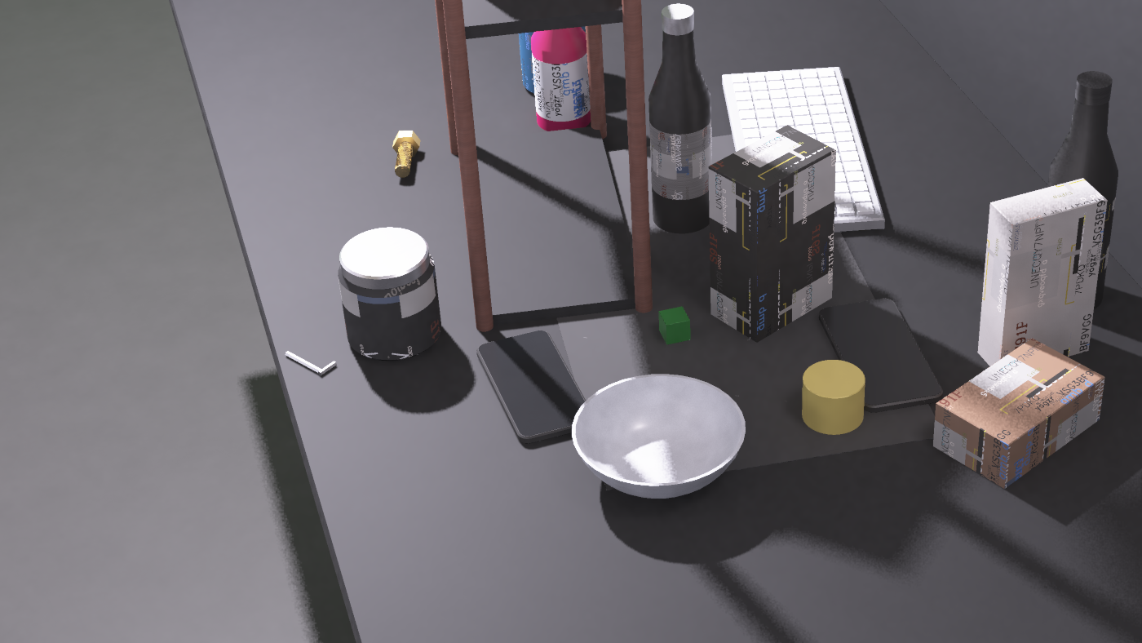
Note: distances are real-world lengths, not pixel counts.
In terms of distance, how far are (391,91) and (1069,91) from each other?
29.48 inches

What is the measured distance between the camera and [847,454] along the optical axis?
173.2 cm

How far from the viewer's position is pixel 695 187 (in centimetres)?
198.0

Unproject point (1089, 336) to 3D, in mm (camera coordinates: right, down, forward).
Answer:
(464, 14, 1817)

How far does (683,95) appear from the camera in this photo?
192.2 centimetres

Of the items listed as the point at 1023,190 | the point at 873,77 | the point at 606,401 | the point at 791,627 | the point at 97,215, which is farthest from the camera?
the point at 97,215

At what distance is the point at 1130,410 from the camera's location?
175.8cm

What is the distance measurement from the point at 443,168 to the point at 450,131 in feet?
0.13

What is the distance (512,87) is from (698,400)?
62.7 centimetres

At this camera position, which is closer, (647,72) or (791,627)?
(791,627)

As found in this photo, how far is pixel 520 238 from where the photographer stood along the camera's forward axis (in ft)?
6.55

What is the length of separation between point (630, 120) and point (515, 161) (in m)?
0.35

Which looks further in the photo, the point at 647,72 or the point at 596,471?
the point at 647,72

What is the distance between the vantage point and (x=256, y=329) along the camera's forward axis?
3084 millimetres

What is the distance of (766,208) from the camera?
5.844 ft

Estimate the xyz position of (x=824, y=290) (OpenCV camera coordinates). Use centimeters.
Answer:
(23.7, -2.9, 189.6)

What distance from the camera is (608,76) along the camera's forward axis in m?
2.27

